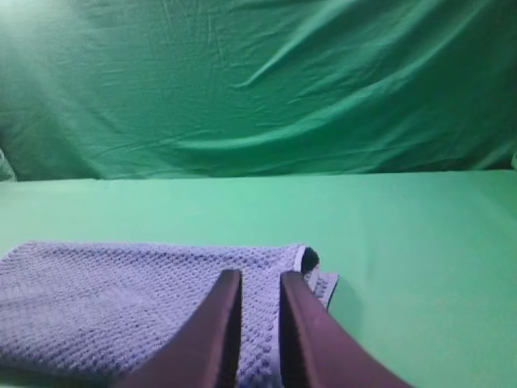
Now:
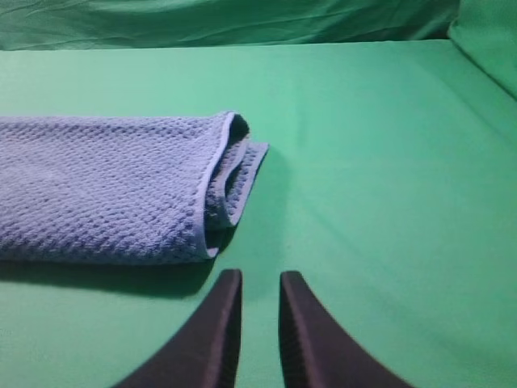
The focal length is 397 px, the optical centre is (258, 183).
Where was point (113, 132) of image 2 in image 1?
[196, 259]
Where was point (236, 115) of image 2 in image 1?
[307, 248]
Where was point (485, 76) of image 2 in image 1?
out of view
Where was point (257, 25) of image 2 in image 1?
[322, 157]
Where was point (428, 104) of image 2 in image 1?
[499, 238]
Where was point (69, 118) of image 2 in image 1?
[158, 245]
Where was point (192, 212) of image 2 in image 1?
[269, 349]
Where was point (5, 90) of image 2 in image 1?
[103, 216]
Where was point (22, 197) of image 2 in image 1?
[116, 322]
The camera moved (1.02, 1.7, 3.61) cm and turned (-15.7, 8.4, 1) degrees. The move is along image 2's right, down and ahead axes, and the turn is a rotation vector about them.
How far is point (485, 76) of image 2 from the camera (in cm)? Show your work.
Match in image 1: out of view, so can't triangulate
Depth by eye ~ 51.3 cm
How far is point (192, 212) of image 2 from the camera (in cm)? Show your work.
Match in image 1: (269, 349)
Lens distortion: small
With the camera's turn undone = (269, 349) rotated by (15.7, -8.4, -1) degrees = (213, 232)
Shift in x = 213 - 192 = 21 px
Pixels from centre = 213 - 258 = -45 px
Depth = (focal length * move right - pixels from centre * move ahead) / shift = (397 * 1.02 - (-45) * 3.61) / 21 = (404.94 - (-162.45)) / 21 = 567.39 / 21 = 27.0 cm
